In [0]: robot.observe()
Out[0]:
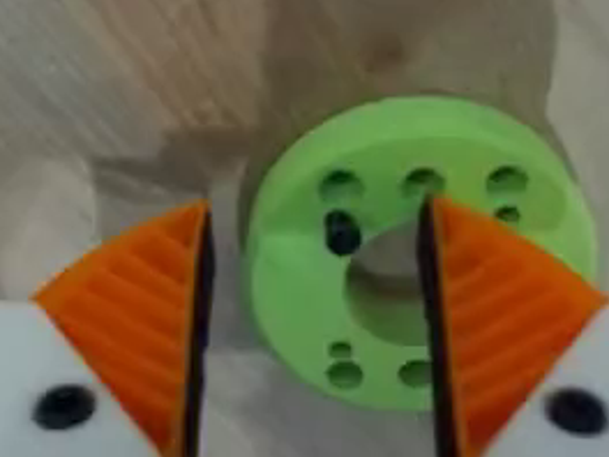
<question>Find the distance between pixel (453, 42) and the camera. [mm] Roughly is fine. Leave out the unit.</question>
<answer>198</answer>
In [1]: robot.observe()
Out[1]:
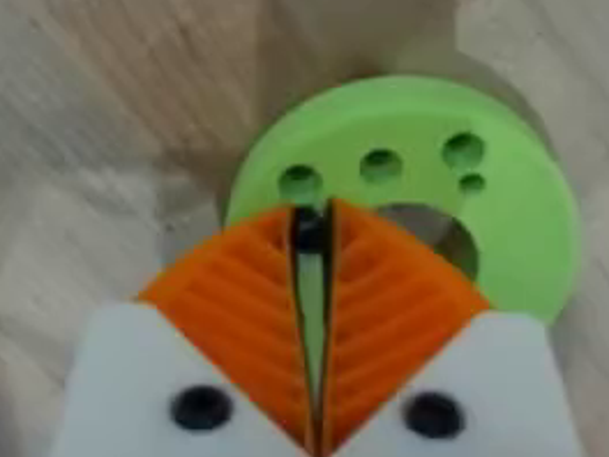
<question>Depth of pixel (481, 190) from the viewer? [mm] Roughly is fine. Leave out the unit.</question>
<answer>207</answer>
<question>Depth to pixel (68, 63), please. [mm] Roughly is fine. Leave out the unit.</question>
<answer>201</answer>
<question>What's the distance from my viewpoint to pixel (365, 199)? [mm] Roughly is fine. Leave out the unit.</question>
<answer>206</answer>
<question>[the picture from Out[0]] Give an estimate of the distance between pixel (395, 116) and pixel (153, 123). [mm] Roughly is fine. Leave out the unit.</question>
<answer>61</answer>
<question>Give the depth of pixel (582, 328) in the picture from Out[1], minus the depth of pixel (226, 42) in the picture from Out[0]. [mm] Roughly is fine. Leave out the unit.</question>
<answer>45</answer>
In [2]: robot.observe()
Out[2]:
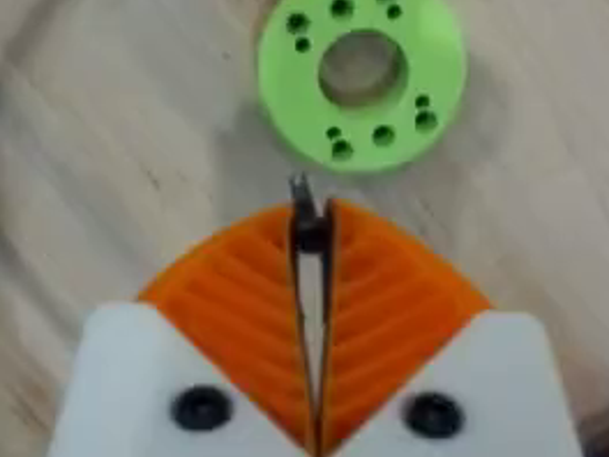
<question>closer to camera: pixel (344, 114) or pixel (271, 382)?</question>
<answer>pixel (271, 382)</answer>
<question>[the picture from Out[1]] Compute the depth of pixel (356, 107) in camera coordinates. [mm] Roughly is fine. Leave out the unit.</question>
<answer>200</answer>
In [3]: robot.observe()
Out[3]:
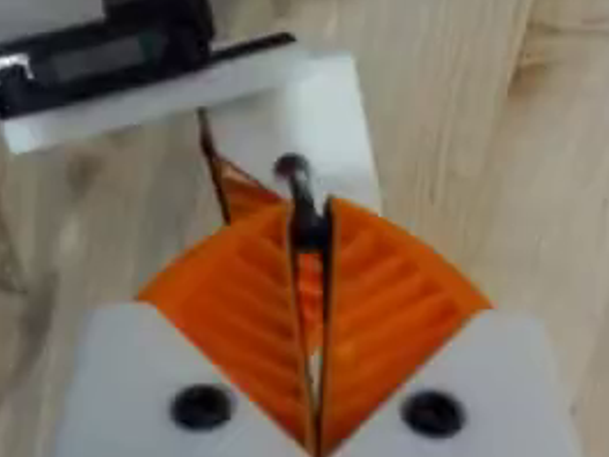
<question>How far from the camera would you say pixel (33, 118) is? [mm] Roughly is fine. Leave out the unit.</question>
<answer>184</answer>
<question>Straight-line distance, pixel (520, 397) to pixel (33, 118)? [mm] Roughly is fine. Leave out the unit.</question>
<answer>116</answer>
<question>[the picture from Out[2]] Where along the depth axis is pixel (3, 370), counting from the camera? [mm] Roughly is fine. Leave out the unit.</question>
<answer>413</answer>
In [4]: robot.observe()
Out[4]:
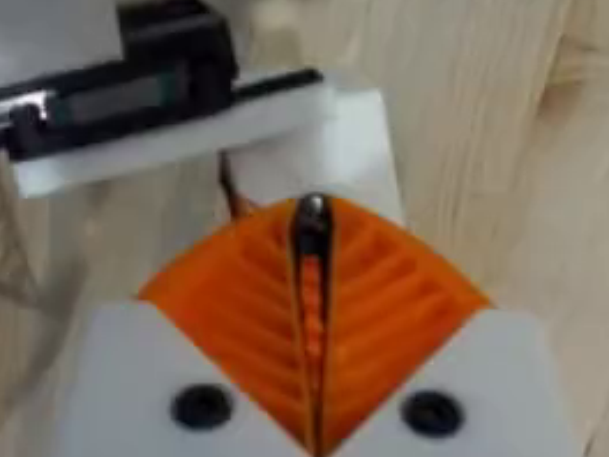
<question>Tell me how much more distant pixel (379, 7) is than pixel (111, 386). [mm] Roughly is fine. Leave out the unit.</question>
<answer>238</answer>
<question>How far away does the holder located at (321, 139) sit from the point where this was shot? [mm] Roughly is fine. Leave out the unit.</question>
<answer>201</answer>
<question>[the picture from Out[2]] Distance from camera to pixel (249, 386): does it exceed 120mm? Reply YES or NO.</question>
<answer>YES</answer>
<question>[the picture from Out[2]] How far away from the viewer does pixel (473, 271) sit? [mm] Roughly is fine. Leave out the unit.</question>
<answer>410</answer>
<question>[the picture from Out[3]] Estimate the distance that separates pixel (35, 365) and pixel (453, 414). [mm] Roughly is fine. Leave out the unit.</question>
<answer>310</answer>
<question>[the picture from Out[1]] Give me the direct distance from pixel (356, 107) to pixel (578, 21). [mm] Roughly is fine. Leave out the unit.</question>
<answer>56</answer>
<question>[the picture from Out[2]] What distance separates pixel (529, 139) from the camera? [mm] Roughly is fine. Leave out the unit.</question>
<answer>388</answer>
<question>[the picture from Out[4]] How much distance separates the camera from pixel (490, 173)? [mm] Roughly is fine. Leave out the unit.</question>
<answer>403</answer>
